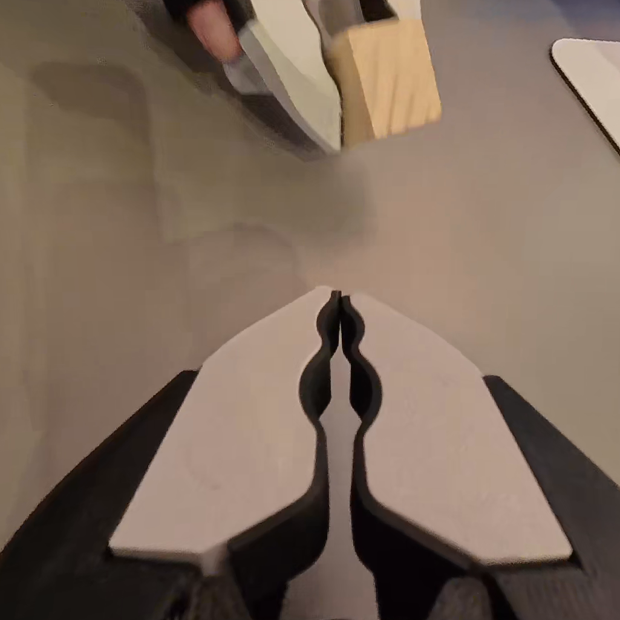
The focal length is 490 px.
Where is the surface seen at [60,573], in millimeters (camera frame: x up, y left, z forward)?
(-34, 31, 63)

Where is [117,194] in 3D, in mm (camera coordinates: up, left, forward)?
(48, 79, 210)

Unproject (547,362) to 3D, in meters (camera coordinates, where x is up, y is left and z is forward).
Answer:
(-0.024, -0.108, 0.213)

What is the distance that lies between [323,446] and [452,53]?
12.80 inches

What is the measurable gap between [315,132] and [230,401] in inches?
5.67

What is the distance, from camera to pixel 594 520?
0.217 feet

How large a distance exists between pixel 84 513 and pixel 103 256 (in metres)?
0.141

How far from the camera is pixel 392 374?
0.312 ft

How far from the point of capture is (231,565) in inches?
2.55

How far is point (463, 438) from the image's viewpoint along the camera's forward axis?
8.0 centimetres

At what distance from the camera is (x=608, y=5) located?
42.3 cm

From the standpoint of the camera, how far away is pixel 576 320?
23.0cm

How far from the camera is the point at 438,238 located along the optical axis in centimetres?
23.8

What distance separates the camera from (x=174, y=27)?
0.895 feet

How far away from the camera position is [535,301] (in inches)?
9.05
